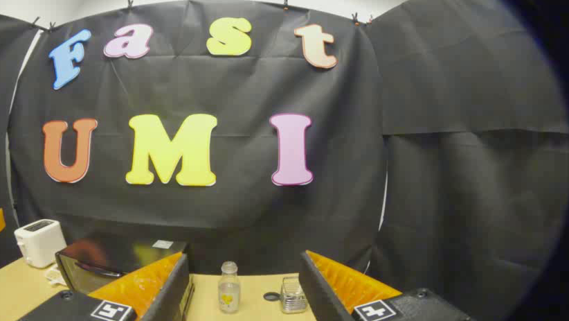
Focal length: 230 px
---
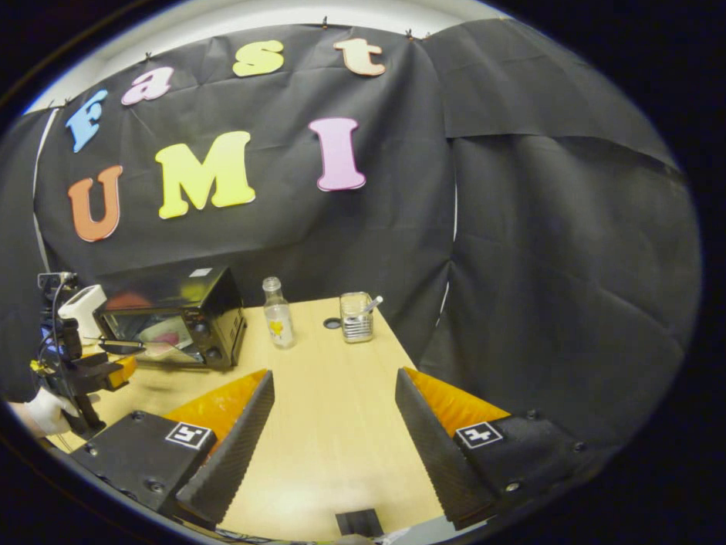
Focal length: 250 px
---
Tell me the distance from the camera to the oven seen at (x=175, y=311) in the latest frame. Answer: roughly 0.385 m
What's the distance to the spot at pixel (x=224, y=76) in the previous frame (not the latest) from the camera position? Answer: roughly 0.865 m
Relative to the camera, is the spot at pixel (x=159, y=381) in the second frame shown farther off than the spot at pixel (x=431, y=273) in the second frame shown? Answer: nope
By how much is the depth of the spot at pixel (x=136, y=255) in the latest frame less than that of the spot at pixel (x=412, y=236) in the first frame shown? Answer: 0.160 m
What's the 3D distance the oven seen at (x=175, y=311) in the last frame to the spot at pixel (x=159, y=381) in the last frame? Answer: roughly 0.244 m
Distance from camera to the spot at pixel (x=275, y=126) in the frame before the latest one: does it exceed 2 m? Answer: nope
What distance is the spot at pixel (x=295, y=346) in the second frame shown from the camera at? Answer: roughly 0.576 m
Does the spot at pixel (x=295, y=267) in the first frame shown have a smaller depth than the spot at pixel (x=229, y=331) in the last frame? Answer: nope
